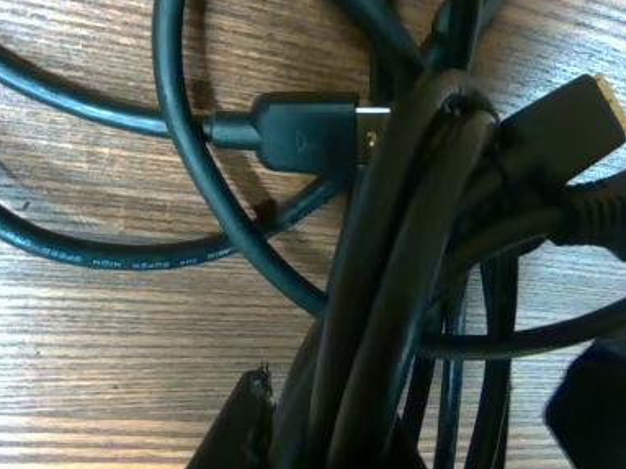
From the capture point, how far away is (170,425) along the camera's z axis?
0.484 feet

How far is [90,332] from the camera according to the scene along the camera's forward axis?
12.9cm

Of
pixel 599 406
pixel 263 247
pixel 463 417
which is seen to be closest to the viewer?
pixel 599 406

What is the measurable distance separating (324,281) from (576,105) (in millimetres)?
74

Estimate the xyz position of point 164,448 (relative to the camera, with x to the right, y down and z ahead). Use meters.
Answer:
(-0.042, 0.060, 0.150)

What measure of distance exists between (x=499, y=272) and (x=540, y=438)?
0.10 meters

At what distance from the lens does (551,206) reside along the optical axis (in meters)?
0.09

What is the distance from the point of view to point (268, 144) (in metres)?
0.10

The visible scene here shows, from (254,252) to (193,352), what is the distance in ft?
0.12

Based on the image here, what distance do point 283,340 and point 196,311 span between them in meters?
0.03

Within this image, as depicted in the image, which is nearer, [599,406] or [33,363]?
[599,406]

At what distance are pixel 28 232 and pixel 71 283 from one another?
1.7 centimetres

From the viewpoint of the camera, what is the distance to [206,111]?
0.375ft

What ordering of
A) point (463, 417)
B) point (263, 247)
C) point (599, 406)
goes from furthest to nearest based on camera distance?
point (463, 417) > point (263, 247) > point (599, 406)

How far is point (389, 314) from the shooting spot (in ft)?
0.21

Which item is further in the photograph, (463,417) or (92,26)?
(463,417)

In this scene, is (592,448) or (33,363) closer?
(592,448)

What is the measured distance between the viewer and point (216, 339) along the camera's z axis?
140mm

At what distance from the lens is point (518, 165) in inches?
3.61

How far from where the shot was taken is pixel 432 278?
0.07m

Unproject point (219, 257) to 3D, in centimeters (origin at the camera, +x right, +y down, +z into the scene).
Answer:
(-2.2, 0.5, 12.6)

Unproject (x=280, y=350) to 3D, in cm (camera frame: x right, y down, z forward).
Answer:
(-0.9, 3.2, 14.7)

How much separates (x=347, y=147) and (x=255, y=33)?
1.31 inches
